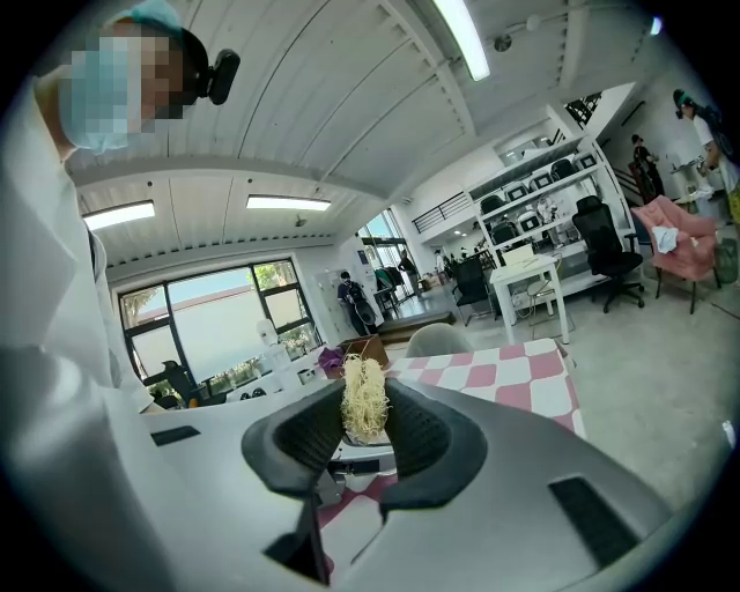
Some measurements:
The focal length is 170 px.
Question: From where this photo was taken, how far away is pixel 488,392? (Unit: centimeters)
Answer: About 27.2 cm.

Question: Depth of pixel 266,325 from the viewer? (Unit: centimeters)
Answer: Roughly 278.4 cm.

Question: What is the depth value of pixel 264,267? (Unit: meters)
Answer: Its depth is about 3.458 m.

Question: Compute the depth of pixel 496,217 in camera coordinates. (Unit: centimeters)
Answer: I'd estimate 200.1 cm.

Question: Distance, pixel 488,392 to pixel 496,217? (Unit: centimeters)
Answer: I'd say 264.0 cm.

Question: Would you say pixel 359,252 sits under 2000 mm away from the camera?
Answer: No.

